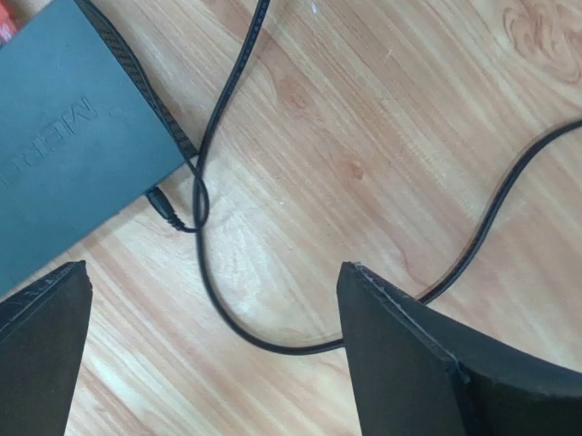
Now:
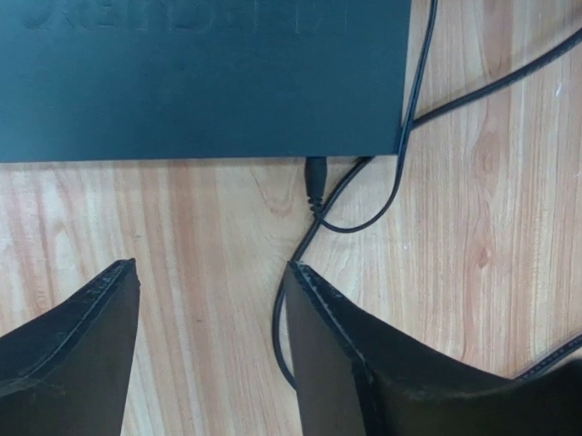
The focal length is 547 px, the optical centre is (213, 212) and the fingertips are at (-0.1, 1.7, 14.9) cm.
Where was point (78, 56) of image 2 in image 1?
out of view
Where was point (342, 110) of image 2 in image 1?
[129, 158]
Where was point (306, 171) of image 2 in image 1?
[152, 204]
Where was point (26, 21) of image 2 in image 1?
out of view
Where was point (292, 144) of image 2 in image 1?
[115, 199]
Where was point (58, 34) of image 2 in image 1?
out of view
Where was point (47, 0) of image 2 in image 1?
out of view
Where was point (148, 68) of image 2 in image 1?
[13, 212]
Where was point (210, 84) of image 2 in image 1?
[47, 198]
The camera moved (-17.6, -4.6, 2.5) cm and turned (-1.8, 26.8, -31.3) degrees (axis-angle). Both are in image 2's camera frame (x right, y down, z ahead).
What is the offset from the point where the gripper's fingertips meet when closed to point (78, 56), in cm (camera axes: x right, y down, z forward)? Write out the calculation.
In image 1: out of view, so can't triangulate
Estimated depth: about 17.9 cm
Right of the camera = (x - centre x) * depth / focal length = (78 - 213) * 17.9 / 547 = -4.4 cm
Down from the camera = (y - centre y) * depth / focal length = (56 - 212) * 17.9 / 547 = -5.1 cm
From the fingertips = (right, down, depth) - fingertips = (-4.4, -5.1, 17.9) - (-0.1, 1.7, 14.9) = (-4.3, -6.8, 3.0) cm
If I closed now, would that point be between the fingertips? no
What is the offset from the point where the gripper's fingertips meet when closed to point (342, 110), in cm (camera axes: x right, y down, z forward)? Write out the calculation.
In image 1: (129, 158)
Lens distortion: small
Corrected for the turn = (129, 158) rotated by (1.8, -26.8, 31.3) degrees = (-104, 8)
Parallax in x = -104 - 342 = -446 px
Pixels from centre = -104 - 213 = -317 px
Depth = (focal length * move right - pixels from centre * move ahead) / parallax = (547 * (-17.6) - (-317) * 2.5) / (-446) = (-9627.2 - (-792.5)) / (-446) = -8834.7 / (-446) = 19.8 cm
Right of the camera = (x - centre x) * depth / focal length = (342 - 213) * 19.8 / 547 = 4.7 cm
Down from the camera = (y - centre y) * depth / focal length = (110 - 212) * 19.8 / 547 = -3.7 cm
From the fingertips = (right, down, depth) - fingertips = (4.7, -3.7, 19.8) - (-0.1, 1.7, 14.9) = (4.8, -5.4, 4.9) cm
If I closed now, would that point be between the fingertips? no
